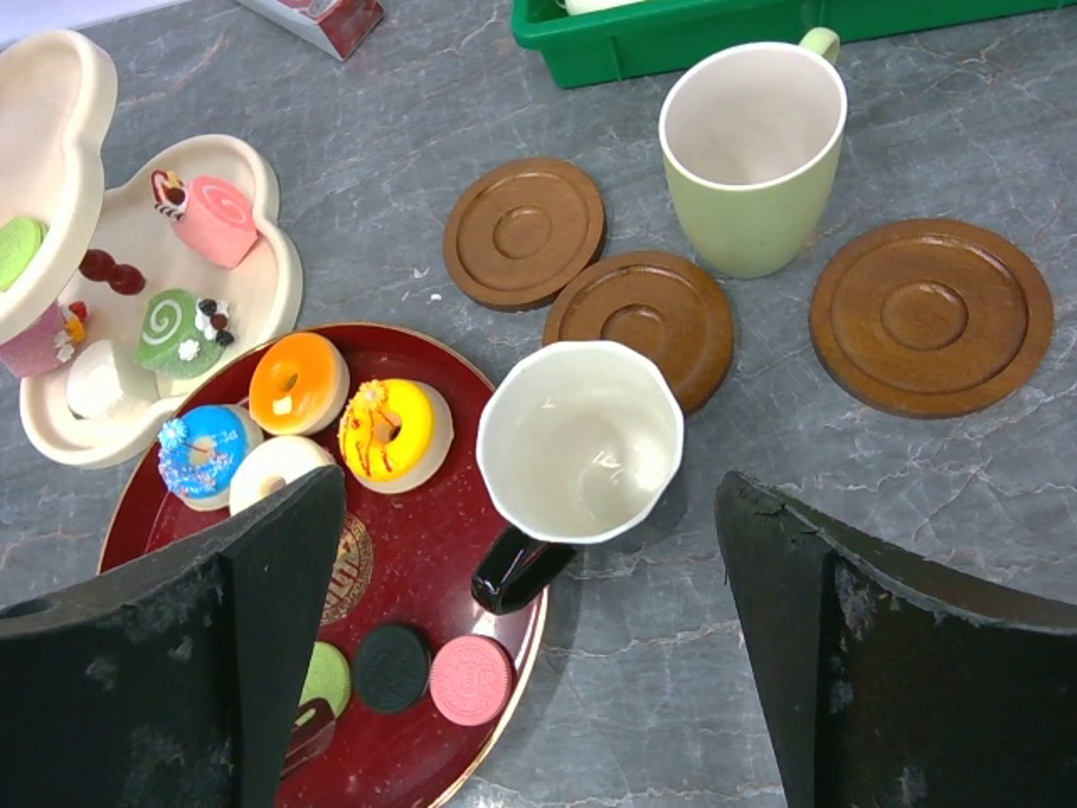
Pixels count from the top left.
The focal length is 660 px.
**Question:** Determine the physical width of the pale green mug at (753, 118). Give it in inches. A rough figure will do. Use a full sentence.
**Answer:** The true width of the pale green mug at (753, 118) is 3 inches.

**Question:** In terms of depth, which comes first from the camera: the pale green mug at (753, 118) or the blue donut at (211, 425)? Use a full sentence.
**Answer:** From the camera's viewpoint, the closer of the pale green mug at (753, 118) and the blue donut at (211, 425) is the pale green mug.

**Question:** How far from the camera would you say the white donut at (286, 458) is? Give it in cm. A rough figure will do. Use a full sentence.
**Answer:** Looking through the camera, the white donut at (286, 458) is about 39 centimeters away.

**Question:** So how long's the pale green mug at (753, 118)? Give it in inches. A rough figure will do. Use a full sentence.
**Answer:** End to end, the pale green mug at (753, 118) spans about 4 inches.

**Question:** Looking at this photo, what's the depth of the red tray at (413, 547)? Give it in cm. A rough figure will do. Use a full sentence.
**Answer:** The depth of the red tray at (413, 547) is 38 centimeters.

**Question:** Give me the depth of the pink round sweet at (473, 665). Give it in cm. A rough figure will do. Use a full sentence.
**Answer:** The pink round sweet at (473, 665) has a depth from the camera of 34 centimeters.

